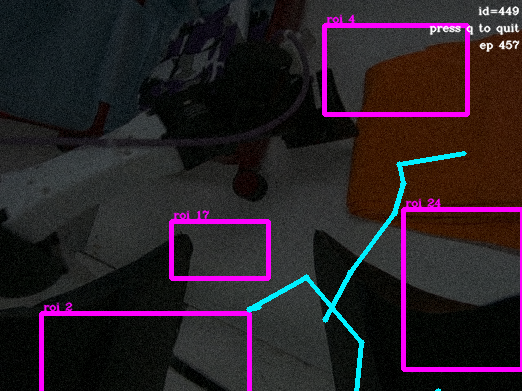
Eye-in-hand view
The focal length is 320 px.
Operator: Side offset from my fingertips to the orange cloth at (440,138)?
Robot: Maybe 11 inches right.
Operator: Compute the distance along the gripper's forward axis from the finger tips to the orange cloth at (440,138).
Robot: Around 11 inches forward.
